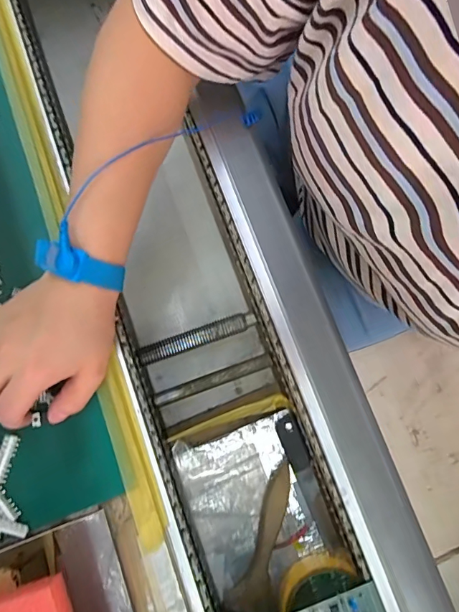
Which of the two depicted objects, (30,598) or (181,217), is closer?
(30,598)

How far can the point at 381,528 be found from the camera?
336 mm

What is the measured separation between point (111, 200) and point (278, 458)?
0.283 metres

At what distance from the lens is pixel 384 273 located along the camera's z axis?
0.282 m

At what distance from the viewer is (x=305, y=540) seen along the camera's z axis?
402 mm

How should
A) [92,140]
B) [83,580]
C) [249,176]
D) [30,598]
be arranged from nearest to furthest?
[30,598]
[92,140]
[83,580]
[249,176]

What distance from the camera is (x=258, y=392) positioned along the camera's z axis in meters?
0.437

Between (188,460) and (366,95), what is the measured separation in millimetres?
338

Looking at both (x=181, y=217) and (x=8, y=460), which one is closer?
(x=8, y=460)

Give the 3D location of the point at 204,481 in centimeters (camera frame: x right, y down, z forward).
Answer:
(-2.4, 16.8, 40.3)

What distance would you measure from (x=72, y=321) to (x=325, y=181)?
7.81 inches

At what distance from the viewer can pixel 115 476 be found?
0.316 m

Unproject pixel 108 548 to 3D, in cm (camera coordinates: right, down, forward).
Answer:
(-11.1, 22.1, 38.1)

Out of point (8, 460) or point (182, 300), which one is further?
point (182, 300)

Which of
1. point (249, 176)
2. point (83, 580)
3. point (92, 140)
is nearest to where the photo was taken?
point (92, 140)

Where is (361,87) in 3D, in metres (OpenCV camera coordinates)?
(0.072, -0.120, 0.234)

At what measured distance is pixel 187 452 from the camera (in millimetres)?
410

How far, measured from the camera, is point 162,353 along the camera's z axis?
0.415 m

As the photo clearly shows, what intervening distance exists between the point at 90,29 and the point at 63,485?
0.538 metres

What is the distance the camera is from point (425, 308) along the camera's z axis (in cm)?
27.1

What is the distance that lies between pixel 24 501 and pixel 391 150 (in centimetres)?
34.7

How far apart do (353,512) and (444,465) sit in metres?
0.296

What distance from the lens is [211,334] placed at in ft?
1.372
